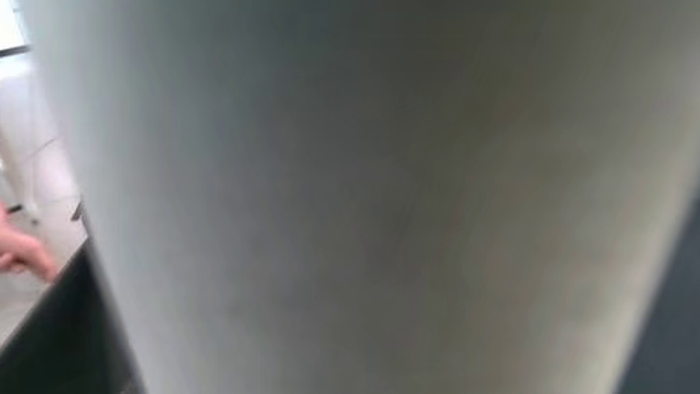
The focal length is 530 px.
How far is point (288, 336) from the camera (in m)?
0.051
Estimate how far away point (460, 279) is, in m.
0.046
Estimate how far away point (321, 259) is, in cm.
4.7
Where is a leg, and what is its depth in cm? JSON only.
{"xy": [363, 219], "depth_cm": 4.5}
